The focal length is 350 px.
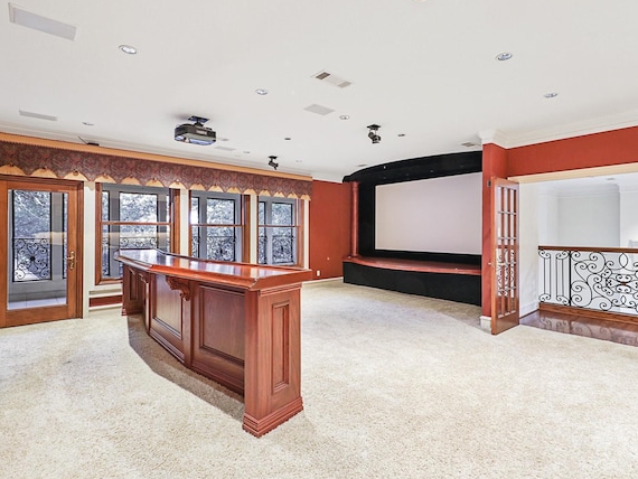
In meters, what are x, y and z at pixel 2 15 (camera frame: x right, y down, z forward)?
(-2.00, -1.42, 2.19)

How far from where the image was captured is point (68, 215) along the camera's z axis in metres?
5.28

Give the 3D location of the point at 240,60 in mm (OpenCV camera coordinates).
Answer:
(-642, -1455, 2820)

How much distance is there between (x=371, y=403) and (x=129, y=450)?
64.7 inches

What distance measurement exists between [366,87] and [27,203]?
196 inches

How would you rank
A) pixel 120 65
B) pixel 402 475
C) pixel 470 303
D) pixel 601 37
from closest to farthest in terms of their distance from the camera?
pixel 402 475 → pixel 601 37 → pixel 120 65 → pixel 470 303

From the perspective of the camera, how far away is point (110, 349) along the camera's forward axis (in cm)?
395

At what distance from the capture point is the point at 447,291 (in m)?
6.69

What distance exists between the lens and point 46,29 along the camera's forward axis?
2.35 meters

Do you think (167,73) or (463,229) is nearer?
(167,73)

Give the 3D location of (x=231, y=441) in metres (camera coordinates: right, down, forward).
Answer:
(-0.55, 1.26, 2.23)

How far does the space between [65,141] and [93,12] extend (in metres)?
3.79

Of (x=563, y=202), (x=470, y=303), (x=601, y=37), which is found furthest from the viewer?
(x=563, y=202)

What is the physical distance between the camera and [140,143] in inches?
222

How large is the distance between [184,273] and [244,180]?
15.4 feet

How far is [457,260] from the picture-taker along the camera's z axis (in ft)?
24.2

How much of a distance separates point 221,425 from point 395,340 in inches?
96.4

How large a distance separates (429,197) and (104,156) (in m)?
6.36

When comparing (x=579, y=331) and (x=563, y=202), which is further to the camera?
(x=563, y=202)

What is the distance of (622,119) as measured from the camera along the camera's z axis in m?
3.94

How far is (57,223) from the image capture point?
5224mm

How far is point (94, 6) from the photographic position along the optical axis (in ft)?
6.86

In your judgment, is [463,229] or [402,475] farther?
[463,229]
